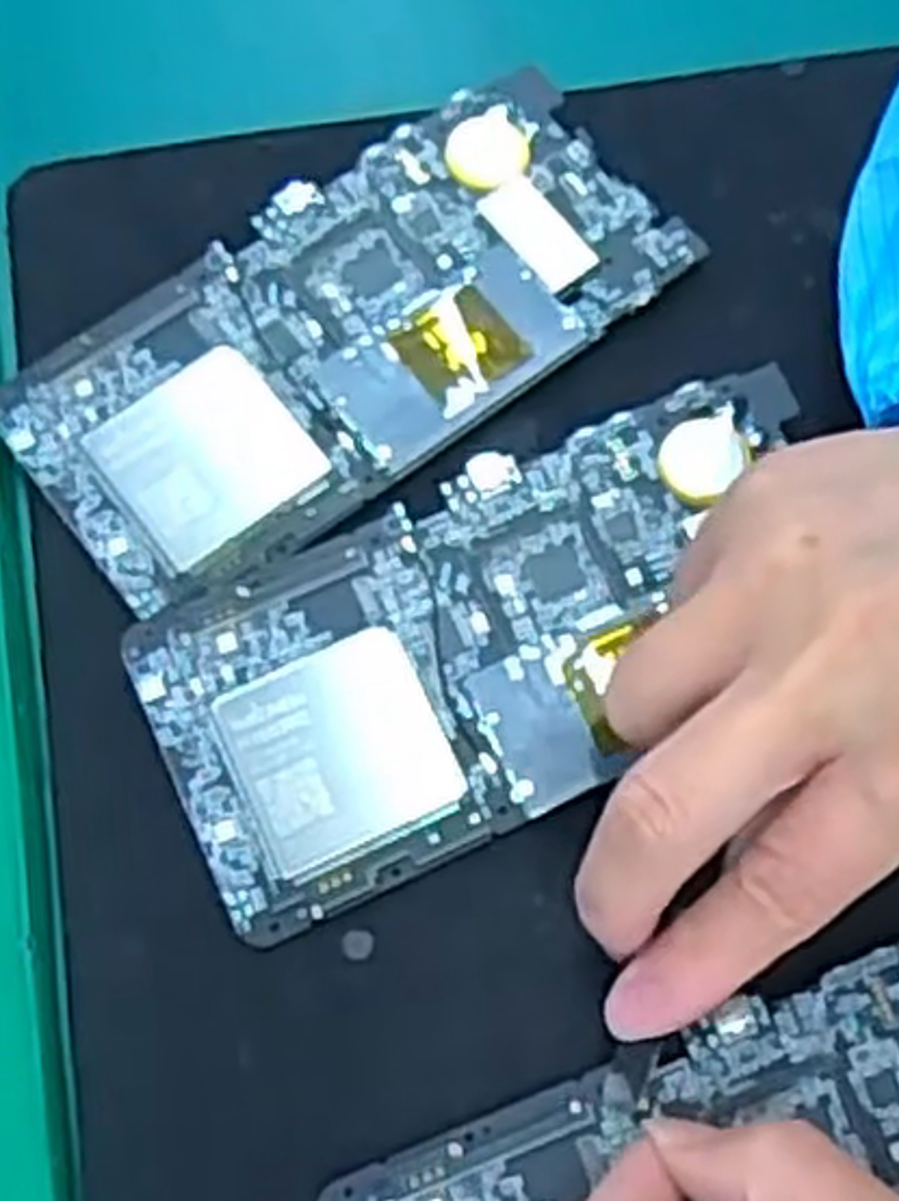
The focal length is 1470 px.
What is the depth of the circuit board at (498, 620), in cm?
31.4
